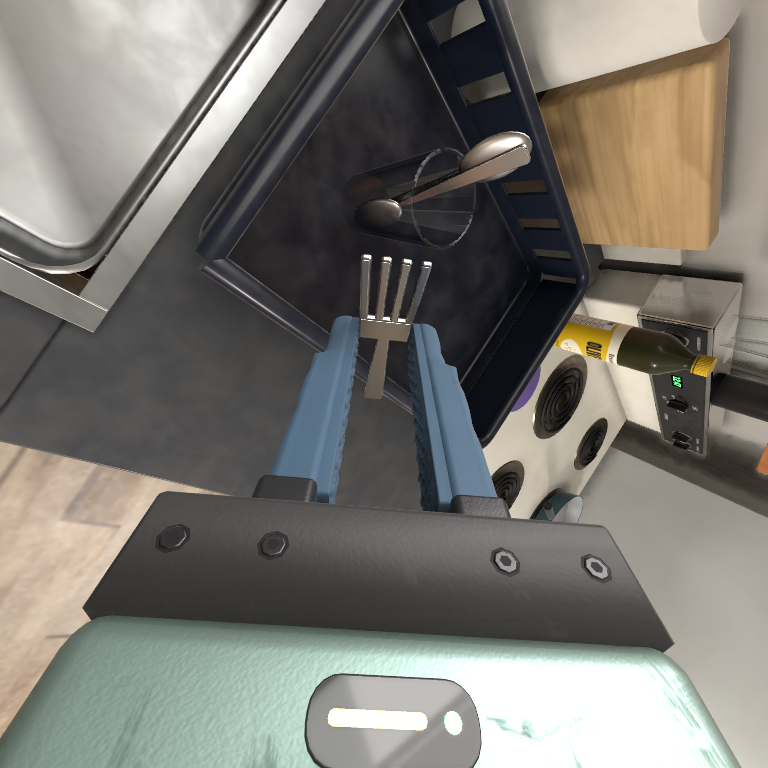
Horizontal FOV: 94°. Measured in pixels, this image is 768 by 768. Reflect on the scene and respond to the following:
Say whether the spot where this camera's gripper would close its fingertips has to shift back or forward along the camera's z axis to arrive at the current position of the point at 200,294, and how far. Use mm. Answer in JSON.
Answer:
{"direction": "forward", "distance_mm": 171}

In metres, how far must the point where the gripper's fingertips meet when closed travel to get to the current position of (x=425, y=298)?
0.326

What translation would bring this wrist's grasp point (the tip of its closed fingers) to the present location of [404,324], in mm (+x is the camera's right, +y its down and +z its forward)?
(9, -4, -8)

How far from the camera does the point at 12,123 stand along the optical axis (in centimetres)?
33.9

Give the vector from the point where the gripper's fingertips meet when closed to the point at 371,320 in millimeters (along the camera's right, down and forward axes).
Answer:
(-6, -6, -9)

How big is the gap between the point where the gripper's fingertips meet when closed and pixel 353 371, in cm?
4.0

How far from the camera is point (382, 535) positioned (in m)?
0.059

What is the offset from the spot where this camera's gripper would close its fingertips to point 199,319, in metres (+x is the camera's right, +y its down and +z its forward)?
(-0.179, -0.040, 0.178)

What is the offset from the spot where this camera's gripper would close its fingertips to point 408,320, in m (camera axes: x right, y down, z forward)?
(0.011, -0.006, -0.011)

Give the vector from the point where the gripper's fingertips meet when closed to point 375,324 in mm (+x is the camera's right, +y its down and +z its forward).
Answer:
(-4, -5, -6)

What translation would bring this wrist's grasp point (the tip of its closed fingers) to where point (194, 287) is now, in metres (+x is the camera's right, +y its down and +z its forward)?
(-0.178, -0.068, 0.166)

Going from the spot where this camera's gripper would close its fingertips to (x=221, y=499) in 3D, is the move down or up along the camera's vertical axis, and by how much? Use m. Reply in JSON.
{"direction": "down", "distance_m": 0.042}

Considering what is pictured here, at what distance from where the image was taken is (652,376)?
0.870 meters

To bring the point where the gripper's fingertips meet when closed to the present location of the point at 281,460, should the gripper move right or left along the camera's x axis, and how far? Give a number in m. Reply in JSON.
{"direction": "left", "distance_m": 0.024}

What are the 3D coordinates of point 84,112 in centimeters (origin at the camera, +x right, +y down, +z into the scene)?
(-30.6, -27.8, 36.3)

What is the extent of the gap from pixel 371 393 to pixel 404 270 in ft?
0.526

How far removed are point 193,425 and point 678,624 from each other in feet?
4.586

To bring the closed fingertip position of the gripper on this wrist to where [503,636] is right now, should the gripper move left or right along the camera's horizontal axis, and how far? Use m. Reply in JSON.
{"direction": "right", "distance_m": 0.016}

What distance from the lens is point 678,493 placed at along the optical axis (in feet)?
3.770

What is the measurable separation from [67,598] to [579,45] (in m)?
1.887
